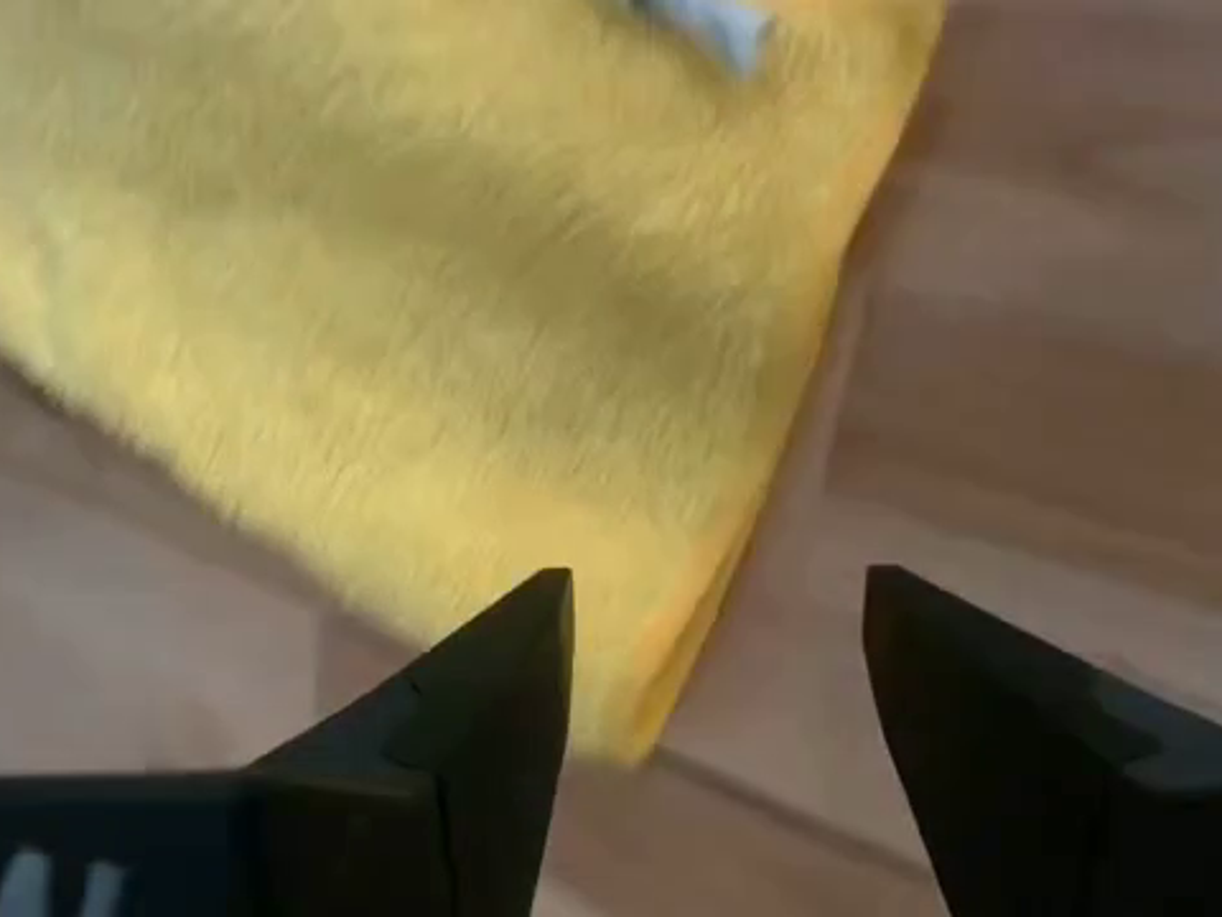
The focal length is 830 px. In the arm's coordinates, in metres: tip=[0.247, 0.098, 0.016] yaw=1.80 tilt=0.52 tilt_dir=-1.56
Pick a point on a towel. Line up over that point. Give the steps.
Towel: pixel (398, 245)
Going straight down, the gripper lands at: (792, 543)
Gap right in the image ≈ -0.079 m
Gap up in the image ≈ 0.046 m
Image right, in the arm's axes = (cos(yaw), sin(yaw)) = (cos(1.80), sin(1.80)) = (-0.227, 0.974)
Image up, in the arm's axes = (-sin(yaw), cos(yaw)) = (-0.974, -0.227)
Move = gap right × image right + gap up × image up = -0.079 × (-0.227, 0.974) + 0.046 × (-0.974, -0.227) = (-0.027, -0.087) m
New position = tip + move = (0.247, 0.098) + (-0.027, -0.087) = (0.220, 0.011) m
Distance to move = √((-0.027)² + (-0.087)²) = 0.091 m
Lined up before moving (within 0.02 m)? 0.091 ≥ 0.02, so no
